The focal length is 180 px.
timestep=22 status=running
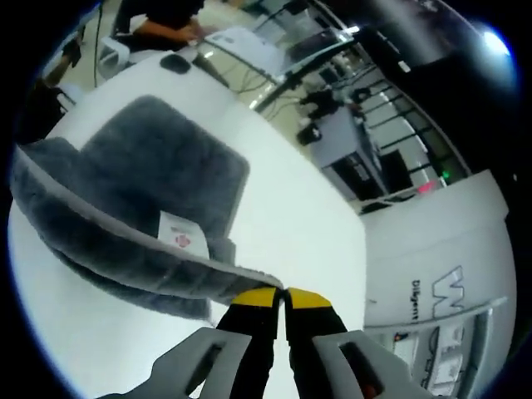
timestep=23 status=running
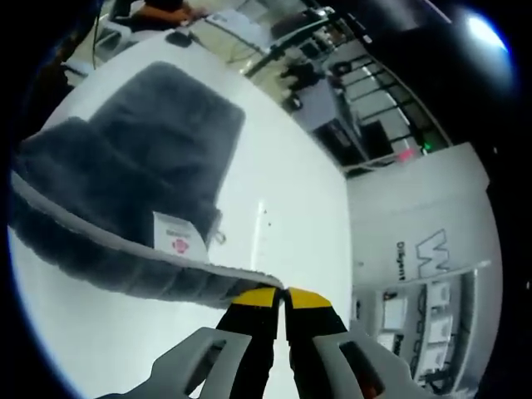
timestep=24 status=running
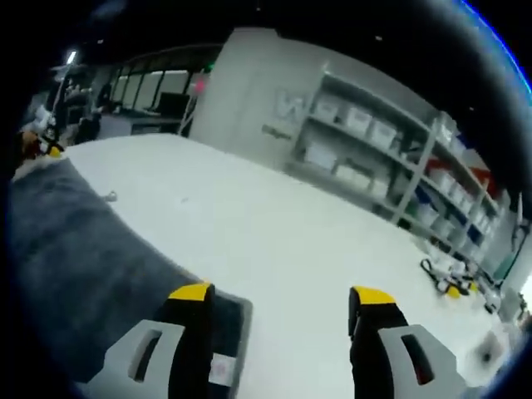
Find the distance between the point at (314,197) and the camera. 0.70 m
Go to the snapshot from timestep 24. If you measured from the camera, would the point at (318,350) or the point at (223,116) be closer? The point at (318,350)
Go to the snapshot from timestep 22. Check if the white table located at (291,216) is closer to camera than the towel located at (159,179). No
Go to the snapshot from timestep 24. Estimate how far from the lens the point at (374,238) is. 0.53 m
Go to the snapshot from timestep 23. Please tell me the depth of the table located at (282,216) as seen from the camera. 0.48 m
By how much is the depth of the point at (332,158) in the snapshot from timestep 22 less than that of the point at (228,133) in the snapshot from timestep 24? 0.50 m
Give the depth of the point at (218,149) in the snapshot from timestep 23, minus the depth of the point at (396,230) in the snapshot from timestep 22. -1.88 m
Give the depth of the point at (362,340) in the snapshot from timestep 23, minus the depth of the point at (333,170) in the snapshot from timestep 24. -2.27 m
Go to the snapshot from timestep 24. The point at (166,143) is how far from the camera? 0.70 m
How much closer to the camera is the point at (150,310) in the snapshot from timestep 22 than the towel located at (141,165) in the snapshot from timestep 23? 0.05 m
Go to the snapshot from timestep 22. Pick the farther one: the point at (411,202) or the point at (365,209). The point at (365,209)
